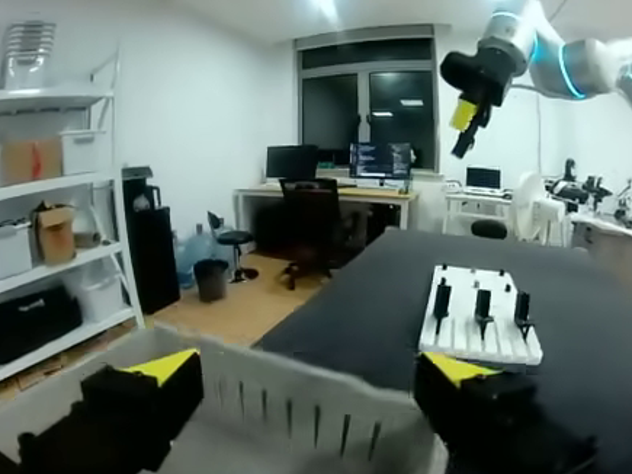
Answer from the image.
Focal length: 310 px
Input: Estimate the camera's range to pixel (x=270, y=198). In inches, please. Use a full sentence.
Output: The z-distance from the camera to pixel (x=270, y=198) is 132.4 in.
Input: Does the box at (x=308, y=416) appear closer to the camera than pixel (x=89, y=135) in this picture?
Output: yes
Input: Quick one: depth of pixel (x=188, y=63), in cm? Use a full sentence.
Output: The z-distance from the camera to pixel (x=188, y=63) is 221.8 cm.
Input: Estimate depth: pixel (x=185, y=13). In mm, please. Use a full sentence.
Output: The depth of pixel (x=185, y=13) is 2032 mm.
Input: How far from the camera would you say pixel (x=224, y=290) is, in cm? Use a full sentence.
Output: In camera coordinates, pixel (x=224, y=290) has a depth of 216.9 cm.
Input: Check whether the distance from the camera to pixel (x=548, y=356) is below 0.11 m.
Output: no
